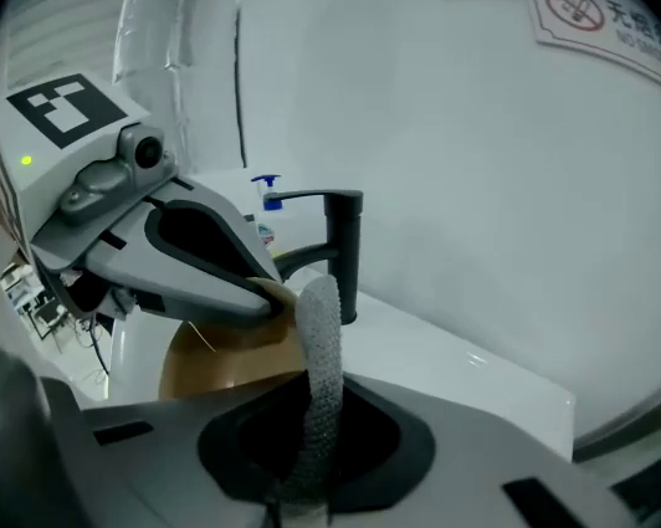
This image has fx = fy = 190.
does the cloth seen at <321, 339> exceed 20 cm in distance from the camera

No.

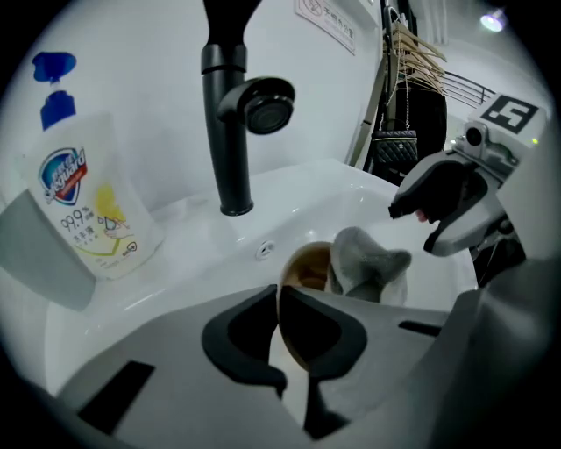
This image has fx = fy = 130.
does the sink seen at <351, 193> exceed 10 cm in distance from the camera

Yes.

